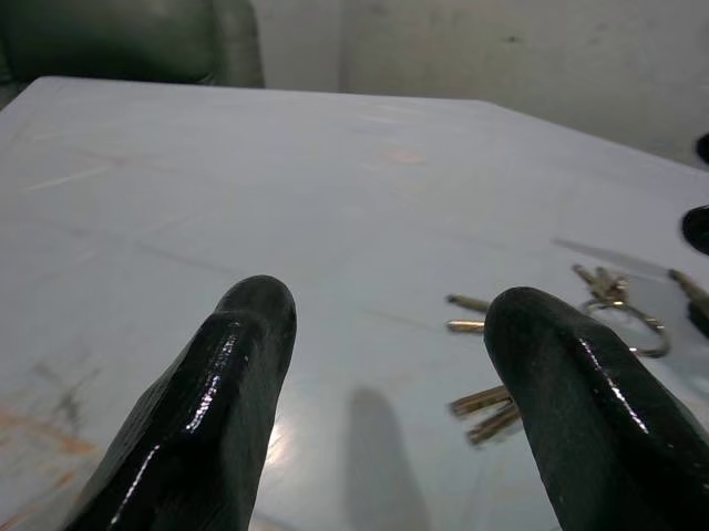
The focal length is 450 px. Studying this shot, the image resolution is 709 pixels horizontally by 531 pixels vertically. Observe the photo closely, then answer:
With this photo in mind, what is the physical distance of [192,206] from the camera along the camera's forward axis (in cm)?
31.4

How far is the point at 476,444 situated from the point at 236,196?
0.819 ft

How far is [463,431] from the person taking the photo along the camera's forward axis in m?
0.167

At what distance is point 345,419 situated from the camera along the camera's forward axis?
0.166 metres

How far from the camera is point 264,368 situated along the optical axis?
0.077 metres

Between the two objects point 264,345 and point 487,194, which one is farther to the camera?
point 487,194

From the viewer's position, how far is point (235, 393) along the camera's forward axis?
64mm

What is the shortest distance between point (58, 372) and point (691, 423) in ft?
0.646

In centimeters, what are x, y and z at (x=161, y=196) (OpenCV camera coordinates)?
(-14.4, -5.0, 32.4)

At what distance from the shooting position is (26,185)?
0.319 metres

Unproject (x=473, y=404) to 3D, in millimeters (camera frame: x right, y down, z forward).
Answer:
(44, 55, 177)

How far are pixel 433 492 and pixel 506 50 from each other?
1.028 meters

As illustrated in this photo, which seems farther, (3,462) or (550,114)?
(550,114)

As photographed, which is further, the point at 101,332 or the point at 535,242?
the point at 535,242

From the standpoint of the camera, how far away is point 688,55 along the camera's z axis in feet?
2.656

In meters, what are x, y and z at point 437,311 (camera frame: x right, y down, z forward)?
(0.039, 0.023, 0.231)

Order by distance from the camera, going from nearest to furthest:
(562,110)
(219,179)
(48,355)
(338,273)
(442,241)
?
(48,355), (338,273), (442,241), (219,179), (562,110)

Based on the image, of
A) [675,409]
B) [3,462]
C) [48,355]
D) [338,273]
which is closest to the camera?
[675,409]

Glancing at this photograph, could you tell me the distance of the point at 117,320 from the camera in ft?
0.662

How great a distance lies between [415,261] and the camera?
0.275m

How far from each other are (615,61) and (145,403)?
101.6cm

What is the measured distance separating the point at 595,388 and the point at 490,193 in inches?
13.96

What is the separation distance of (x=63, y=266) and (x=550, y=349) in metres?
0.244
